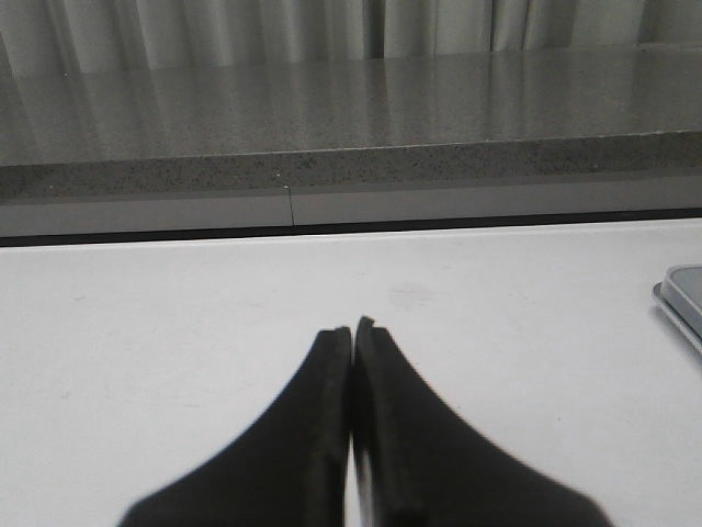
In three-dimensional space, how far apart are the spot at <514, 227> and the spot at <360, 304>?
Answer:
around 21 cm
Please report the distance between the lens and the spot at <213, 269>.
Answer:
around 53 cm
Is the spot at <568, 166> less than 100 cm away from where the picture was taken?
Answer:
yes
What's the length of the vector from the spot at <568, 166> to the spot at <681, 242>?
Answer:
around 13 cm
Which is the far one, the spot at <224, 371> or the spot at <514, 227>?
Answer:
the spot at <514, 227>
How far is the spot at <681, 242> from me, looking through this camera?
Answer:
around 52 cm
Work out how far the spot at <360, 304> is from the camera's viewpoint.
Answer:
around 46 cm
